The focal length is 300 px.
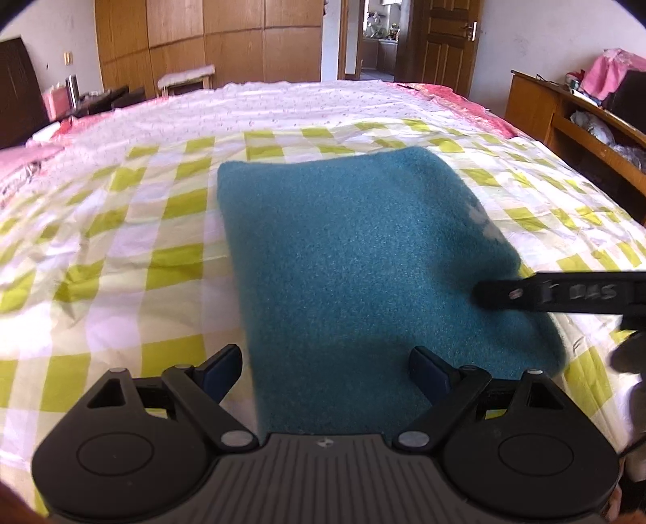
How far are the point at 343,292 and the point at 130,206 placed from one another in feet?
1.04

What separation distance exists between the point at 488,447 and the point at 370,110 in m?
0.72

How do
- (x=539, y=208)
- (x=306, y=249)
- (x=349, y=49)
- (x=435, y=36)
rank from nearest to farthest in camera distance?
(x=306, y=249) < (x=539, y=208) < (x=435, y=36) < (x=349, y=49)

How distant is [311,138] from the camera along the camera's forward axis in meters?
0.47

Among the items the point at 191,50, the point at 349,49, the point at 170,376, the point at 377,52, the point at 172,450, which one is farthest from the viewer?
the point at 377,52

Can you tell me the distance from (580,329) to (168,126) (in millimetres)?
815

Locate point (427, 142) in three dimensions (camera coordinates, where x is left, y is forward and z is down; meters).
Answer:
(-0.177, 0.462, -0.240)

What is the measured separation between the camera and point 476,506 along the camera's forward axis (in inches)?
1.53

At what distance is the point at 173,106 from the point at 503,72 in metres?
2.11

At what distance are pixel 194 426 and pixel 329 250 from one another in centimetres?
14.4

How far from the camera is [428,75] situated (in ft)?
7.07

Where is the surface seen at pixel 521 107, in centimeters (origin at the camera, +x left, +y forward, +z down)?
(-106.2, 116.9, -94.1)

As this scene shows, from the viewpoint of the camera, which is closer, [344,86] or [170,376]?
[170,376]

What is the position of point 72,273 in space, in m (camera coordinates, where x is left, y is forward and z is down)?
(0.266, 0.235, -0.008)

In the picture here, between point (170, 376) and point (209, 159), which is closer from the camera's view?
point (170, 376)

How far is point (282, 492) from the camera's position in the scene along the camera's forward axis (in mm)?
45

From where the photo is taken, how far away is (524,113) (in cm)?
116.8

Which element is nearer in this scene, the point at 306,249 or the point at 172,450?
the point at 172,450

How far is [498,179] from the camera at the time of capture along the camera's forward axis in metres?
0.39

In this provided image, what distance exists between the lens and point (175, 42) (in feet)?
4.34

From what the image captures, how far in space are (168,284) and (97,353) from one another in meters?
0.09

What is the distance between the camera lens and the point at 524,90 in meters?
1.10

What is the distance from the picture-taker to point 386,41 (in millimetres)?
3634
